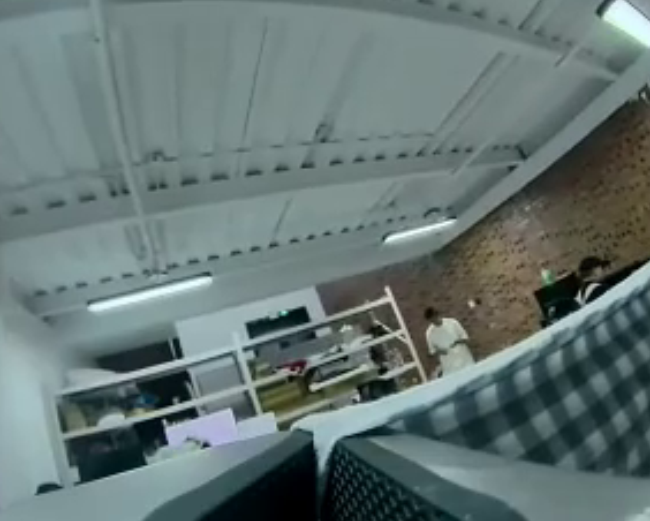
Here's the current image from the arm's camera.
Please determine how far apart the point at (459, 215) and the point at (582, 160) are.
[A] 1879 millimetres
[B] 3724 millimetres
A
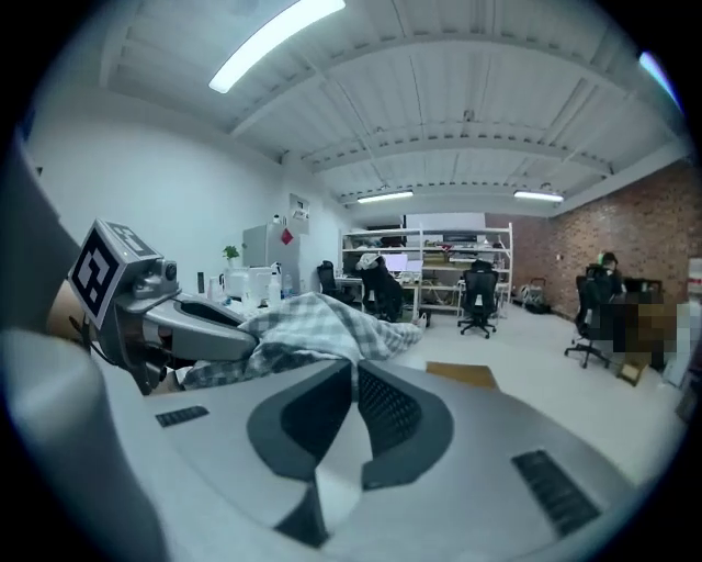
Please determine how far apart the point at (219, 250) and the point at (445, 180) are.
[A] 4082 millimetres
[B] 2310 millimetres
A
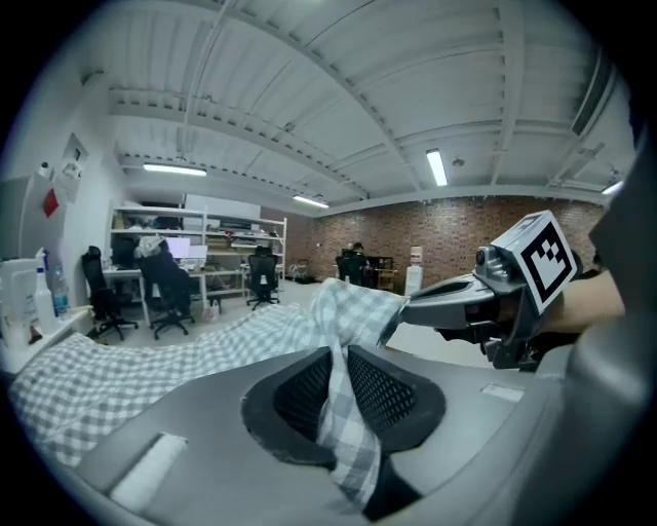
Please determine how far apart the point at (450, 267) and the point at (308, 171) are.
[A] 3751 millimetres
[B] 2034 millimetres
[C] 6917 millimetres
A
